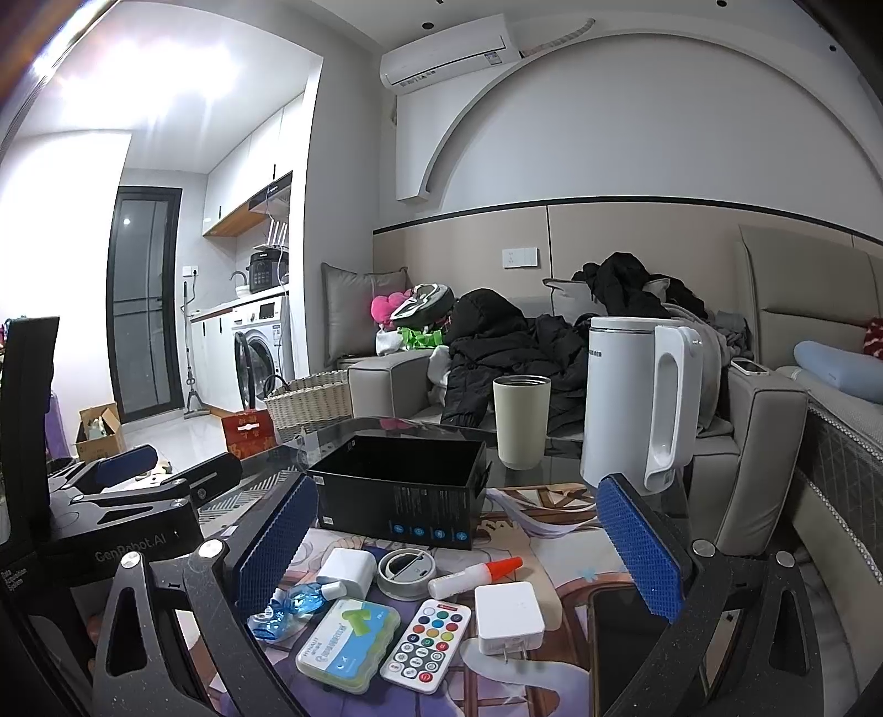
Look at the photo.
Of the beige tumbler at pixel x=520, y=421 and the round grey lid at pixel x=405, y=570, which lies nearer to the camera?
the round grey lid
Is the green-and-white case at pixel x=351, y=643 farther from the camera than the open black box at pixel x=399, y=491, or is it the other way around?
the open black box
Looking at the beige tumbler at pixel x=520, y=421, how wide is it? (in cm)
7.4 cm
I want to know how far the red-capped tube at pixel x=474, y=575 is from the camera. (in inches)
9.5 in
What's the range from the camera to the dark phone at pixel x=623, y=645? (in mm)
165 mm
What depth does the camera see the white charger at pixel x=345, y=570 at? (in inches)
9.4 in
